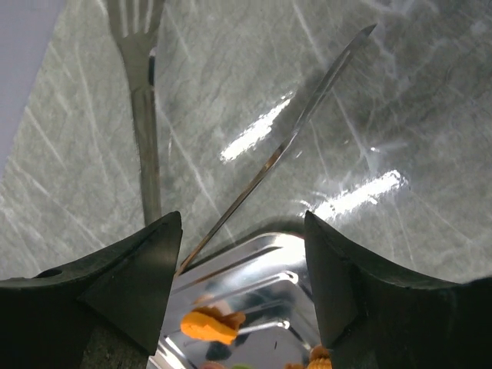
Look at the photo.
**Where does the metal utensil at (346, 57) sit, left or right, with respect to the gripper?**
right

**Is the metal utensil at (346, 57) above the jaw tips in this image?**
yes

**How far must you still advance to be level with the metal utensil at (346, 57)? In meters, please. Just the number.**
0.060

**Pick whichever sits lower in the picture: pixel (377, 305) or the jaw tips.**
pixel (377, 305)

